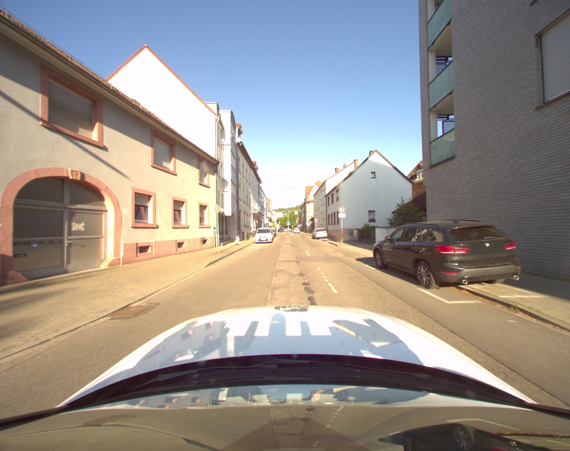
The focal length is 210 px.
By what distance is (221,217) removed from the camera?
23821mm

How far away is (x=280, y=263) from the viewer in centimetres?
874

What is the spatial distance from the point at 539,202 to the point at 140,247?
14455 millimetres

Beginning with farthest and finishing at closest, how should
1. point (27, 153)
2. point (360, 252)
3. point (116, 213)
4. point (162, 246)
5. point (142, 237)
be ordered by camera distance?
point (360, 252)
point (162, 246)
point (142, 237)
point (116, 213)
point (27, 153)

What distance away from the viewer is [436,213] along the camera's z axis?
9.66m

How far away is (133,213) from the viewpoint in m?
9.55

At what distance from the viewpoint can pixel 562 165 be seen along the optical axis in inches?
206

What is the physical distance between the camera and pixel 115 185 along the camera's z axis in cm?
874

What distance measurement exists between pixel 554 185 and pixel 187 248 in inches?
602

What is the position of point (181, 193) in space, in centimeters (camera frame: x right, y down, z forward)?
(-646, -183, 1276)

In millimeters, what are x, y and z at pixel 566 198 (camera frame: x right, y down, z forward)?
(6758, -630, 5189)

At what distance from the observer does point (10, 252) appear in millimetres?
5724

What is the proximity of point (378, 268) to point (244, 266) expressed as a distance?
505 centimetres

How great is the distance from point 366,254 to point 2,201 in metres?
13.4

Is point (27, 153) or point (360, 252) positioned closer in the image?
point (27, 153)

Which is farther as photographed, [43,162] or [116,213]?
[116,213]

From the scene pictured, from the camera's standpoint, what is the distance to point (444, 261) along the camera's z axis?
4.66 m

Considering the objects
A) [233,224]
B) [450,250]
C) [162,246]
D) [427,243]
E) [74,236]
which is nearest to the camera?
[450,250]

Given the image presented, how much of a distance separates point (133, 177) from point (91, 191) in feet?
5.39

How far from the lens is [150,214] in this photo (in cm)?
1055

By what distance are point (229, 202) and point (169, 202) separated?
7.59 m

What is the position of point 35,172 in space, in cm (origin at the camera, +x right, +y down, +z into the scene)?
(-743, -148, 625)

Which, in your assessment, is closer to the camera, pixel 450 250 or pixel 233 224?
pixel 450 250
